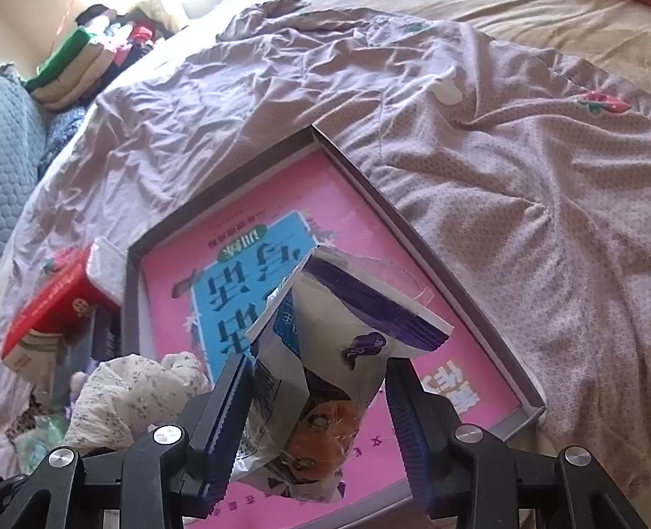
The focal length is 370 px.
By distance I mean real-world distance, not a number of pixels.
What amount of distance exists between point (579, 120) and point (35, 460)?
0.496 metres

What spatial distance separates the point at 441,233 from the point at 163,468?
20.6cm

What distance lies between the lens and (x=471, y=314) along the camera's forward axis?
0.178 m

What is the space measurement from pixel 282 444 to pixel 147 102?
786 mm

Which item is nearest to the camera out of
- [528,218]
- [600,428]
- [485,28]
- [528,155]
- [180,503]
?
[180,503]

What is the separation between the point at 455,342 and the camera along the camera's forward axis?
0.193 meters

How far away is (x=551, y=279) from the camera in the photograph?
0.616 ft

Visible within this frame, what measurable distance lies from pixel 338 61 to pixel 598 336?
0.451 meters

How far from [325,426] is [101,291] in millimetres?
252

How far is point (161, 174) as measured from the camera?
0.500 meters

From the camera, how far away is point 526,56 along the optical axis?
0.292m

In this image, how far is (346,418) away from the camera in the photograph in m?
0.114

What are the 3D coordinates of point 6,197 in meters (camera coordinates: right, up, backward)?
(-1.069, 0.229, -0.899)

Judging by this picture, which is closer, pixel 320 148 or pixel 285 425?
pixel 285 425

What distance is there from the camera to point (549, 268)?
19.1 cm

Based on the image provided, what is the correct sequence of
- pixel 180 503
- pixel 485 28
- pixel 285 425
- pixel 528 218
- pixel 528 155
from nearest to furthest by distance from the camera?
pixel 180 503
pixel 285 425
pixel 528 218
pixel 528 155
pixel 485 28

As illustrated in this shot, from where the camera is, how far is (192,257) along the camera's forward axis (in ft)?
1.082

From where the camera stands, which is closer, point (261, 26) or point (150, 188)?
point (150, 188)

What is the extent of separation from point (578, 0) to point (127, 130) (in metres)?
0.855

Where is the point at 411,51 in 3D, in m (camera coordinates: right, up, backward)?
(0.105, 0.260, -0.394)

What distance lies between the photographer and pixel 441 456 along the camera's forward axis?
0.238 ft

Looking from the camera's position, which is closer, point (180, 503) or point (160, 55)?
point (180, 503)

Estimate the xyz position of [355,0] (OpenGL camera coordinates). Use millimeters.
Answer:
(64, 555, -643)
